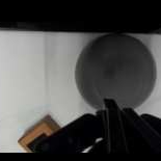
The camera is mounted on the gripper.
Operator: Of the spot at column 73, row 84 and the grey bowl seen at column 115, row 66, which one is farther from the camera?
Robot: The spot at column 73, row 84 lies farther out.
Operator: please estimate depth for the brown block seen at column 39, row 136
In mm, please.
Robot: 283 mm.
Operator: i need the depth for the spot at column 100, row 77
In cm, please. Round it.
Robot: That's 23 cm.
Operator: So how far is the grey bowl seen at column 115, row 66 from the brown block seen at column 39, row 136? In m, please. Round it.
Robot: approx 0.23 m
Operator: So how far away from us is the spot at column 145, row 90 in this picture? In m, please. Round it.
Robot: Somewhere near 0.23 m.
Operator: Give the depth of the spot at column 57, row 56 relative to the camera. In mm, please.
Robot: 285 mm, roughly.
